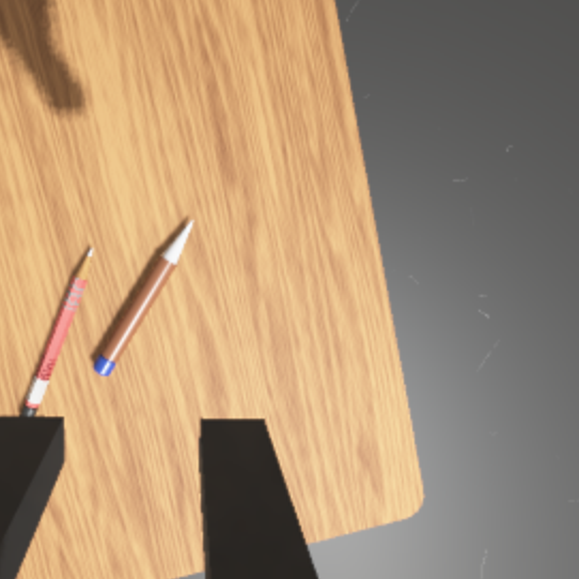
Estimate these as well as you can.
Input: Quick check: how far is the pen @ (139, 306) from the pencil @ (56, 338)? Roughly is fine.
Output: Approximately 5 cm.
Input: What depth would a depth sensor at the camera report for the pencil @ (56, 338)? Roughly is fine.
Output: Approximately 27 cm.
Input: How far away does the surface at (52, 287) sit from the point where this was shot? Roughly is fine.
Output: Approximately 27 cm.
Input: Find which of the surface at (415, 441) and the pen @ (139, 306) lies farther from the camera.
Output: The surface at (415, 441).
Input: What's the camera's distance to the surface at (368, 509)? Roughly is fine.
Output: Approximately 34 cm.
